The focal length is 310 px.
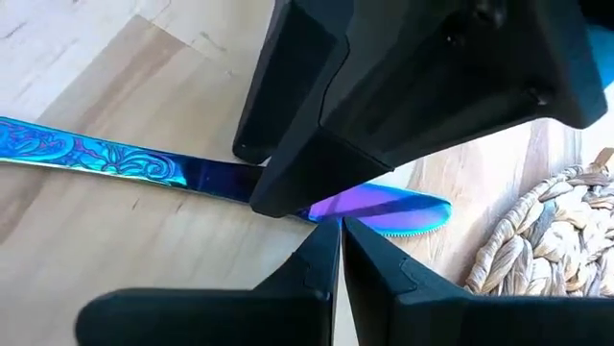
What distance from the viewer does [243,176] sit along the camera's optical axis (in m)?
0.11

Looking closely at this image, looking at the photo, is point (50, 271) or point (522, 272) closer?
point (50, 271)

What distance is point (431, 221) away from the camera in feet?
0.42

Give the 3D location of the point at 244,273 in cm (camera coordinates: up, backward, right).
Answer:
(-3.2, -10.3, -2.2)

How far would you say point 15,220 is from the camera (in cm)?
7.8

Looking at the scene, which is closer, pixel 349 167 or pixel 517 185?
pixel 349 167

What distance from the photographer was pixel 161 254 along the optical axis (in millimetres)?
95

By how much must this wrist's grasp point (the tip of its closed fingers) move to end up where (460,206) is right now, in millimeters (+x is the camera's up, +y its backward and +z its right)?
(5, -30, 58)

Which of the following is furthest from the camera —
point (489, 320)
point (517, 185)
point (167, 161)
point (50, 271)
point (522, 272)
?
point (517, 185)

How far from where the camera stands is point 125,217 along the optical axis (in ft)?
0.30

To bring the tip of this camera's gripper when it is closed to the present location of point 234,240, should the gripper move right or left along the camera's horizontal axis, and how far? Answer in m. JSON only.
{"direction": "left", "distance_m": 0.035}

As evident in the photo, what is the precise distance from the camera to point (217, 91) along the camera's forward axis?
0.12 meters

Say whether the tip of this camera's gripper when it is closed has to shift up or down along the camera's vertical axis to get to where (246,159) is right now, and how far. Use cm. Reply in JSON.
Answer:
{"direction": "up", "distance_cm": 2.5}

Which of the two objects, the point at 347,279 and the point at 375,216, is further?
the point at 375,216

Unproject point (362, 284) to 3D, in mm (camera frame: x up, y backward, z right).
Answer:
(-27, -75, 13)

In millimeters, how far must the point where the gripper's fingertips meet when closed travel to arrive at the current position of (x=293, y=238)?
17

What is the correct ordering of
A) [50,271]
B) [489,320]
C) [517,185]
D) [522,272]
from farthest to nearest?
[517,185]
[522,272]
[50,271]
[489,320]

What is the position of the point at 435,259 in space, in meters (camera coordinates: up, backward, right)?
(-0.035, -0.127, 0.051)

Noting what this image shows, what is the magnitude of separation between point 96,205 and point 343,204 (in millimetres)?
79

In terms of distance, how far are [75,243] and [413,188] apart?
0.389ft

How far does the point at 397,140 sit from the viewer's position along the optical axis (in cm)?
7.6

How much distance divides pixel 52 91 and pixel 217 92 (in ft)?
0.16

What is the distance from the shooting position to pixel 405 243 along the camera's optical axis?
4.85 inches

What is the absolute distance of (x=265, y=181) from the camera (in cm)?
9.5

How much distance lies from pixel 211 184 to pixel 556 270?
14.4 centimetres

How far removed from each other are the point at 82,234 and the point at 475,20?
0.10 meters
